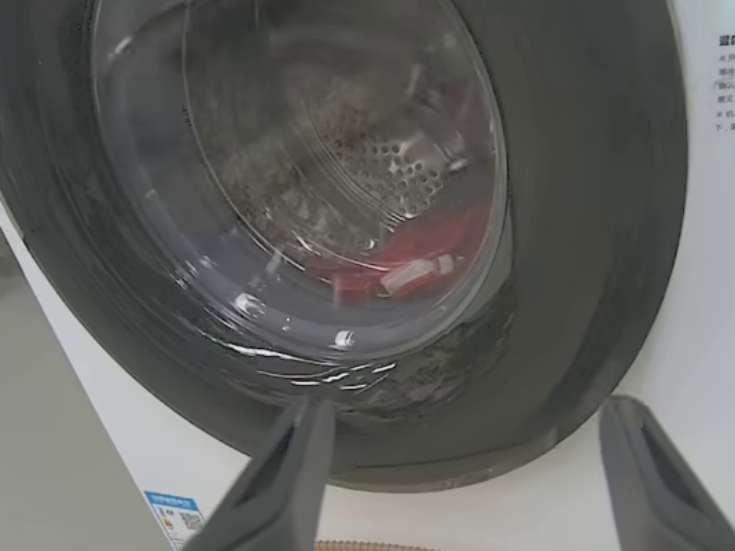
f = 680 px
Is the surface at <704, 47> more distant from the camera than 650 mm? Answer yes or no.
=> No.
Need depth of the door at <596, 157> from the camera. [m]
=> Somewhere near 0.303 m.
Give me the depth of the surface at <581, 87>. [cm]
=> Somewhere near 29.3 cm.
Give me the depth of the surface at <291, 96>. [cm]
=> The depth is 48.3 cm.
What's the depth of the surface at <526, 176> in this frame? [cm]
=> Maybe 33.8 cm.
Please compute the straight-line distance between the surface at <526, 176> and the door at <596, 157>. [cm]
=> Best guess: 4.3 cm.
